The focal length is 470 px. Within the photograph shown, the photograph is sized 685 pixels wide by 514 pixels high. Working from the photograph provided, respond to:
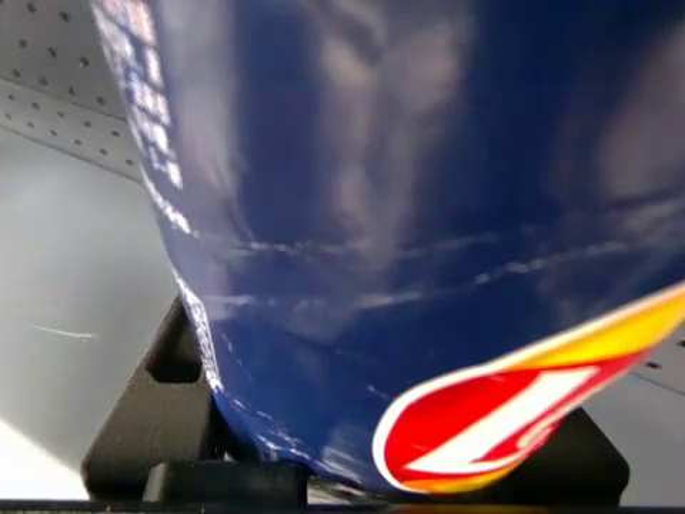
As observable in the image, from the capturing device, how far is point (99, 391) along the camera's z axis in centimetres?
25.2

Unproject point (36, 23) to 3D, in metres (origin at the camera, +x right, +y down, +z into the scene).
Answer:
(-0.171, -0.131, 0.243)

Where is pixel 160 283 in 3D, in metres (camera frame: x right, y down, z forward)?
(-0.119, 0.017, 0.294)

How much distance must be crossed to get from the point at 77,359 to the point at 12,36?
201mm

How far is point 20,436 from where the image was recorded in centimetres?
23.7

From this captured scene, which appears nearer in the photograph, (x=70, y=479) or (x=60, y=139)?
(x=70, y=479)

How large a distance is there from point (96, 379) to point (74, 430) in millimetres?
30

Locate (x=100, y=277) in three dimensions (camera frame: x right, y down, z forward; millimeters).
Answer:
(-162, 14, 298)

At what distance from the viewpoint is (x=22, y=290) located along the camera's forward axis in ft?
0.968

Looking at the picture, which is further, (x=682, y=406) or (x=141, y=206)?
(x=141, y=206)

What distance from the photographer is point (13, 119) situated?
0.335 meters

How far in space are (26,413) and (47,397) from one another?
1.3cm

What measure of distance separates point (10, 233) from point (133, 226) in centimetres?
9.7

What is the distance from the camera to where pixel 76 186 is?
334 mm

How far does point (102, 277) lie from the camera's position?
0.977 ft

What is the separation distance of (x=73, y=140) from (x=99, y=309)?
0.425 ft

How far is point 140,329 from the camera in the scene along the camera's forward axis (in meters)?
0.276

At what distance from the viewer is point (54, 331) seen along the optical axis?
0.275 m

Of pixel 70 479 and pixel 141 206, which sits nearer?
pixel 70 479

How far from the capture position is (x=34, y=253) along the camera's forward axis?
0.311 m
